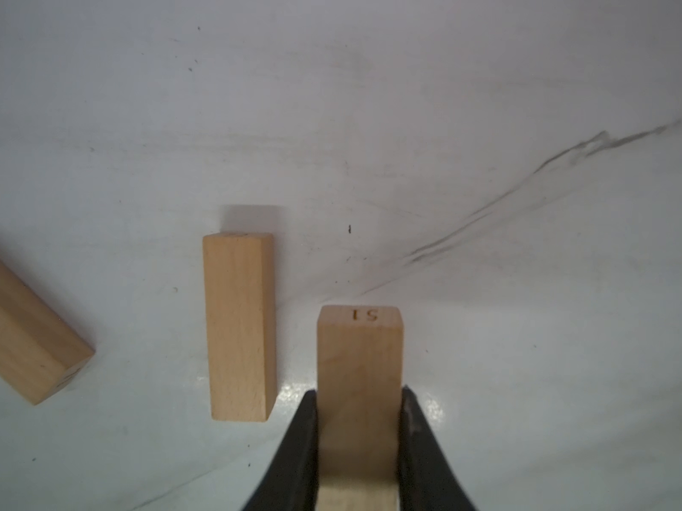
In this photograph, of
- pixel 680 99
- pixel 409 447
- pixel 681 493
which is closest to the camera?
pixel 409 447

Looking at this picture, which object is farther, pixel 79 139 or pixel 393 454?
pixel 79 139

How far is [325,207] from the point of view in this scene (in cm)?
12.5

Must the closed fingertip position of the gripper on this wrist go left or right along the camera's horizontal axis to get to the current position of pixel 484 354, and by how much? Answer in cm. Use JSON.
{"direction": "right", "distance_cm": 6.2}

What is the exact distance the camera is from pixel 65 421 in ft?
0.51

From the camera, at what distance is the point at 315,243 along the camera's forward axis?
0.13 metres

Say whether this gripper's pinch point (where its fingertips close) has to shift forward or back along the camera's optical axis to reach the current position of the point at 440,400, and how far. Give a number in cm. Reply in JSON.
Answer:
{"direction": "forward", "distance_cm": 4.0}

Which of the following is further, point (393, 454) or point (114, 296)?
point (114, 296)

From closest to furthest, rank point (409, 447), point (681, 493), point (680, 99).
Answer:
point (409, 447) < point (680, 99) < point (681, 493)

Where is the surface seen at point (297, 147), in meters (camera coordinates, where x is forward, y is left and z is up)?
(0.121, 0.018, 0.043)

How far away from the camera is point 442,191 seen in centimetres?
12.0

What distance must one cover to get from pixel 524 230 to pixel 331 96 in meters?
0.10

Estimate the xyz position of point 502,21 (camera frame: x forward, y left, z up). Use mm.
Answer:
(107, -65, 88)

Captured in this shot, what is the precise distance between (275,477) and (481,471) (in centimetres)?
12.5

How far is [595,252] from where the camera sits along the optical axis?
0.390 ft

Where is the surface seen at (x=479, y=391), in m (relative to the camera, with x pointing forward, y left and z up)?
(0.134, -0.066, -0.060)

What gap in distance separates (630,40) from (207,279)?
191 mm

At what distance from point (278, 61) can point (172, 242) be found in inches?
3.41

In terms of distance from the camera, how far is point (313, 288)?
0.13 meters

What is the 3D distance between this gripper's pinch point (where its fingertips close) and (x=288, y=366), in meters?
0.05

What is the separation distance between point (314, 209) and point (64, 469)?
18.0cm

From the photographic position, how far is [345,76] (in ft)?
0.38

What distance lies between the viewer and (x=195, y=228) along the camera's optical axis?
0.13 metres

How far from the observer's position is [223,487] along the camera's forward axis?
0.15 metres

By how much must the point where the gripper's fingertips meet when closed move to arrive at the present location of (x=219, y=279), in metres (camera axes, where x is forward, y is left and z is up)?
(0.022, 0.052, 0.037)

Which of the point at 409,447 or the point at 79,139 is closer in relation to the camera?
the point at 409,447

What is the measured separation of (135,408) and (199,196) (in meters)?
0.10
